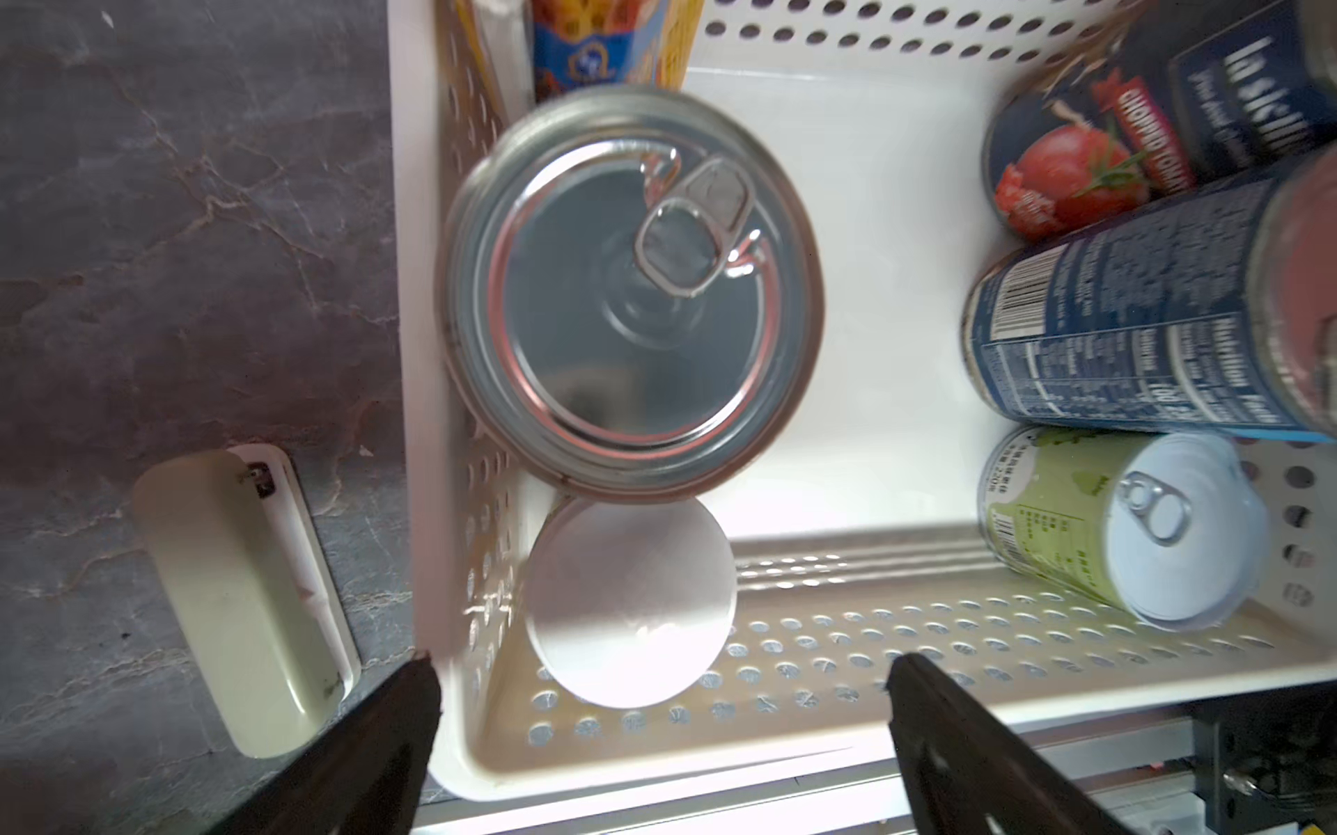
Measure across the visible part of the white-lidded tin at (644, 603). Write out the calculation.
Real size ≈ 6.7 cm
Edges: (518, 602), (736, 604)
Size in pixels = √((736 - 518)² + (604 - 602)²) = 218 px
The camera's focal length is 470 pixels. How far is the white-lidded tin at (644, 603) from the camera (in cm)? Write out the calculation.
Depth = focal length × real size / size in pixels = 470 × 6.7 / 218 = 14.4 cm
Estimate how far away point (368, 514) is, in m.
0.202
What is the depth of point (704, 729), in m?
0.148
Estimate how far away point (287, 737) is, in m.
0.167
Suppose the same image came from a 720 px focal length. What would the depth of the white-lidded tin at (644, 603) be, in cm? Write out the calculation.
Depth = focal length × real size / size in pixels = 720 × 6.7 / 218 = 22.1 cm
